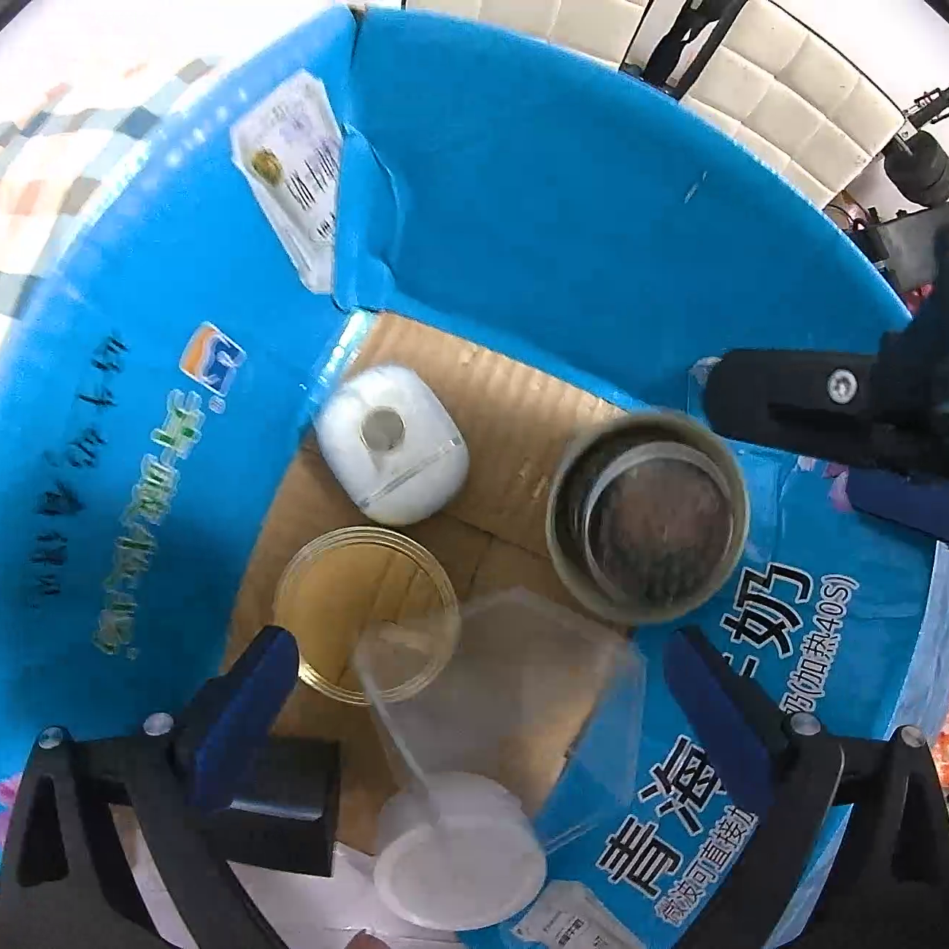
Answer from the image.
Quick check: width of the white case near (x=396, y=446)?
4.4 cm

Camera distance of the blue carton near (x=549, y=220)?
12.9 cm

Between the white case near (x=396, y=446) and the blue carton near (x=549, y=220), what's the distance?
9.4 cm

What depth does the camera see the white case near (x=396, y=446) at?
14.8 cm

